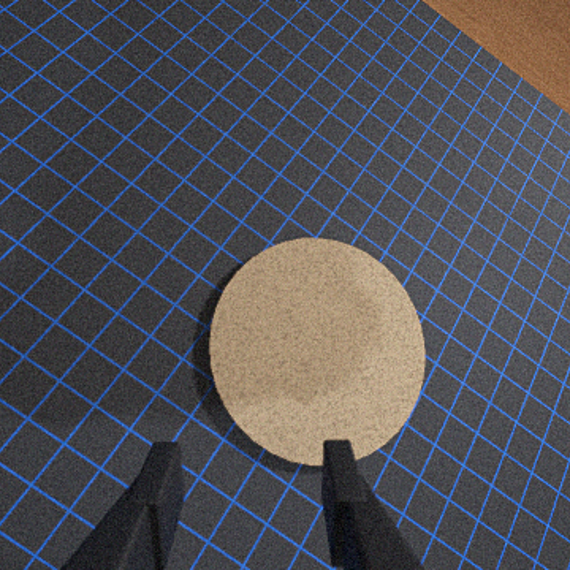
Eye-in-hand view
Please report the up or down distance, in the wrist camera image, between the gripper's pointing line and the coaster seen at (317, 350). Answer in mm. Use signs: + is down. -11
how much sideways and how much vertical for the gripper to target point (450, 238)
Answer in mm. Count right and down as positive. 87, -47
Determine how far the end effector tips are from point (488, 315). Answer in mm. 127
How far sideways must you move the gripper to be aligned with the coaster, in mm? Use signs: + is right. 22
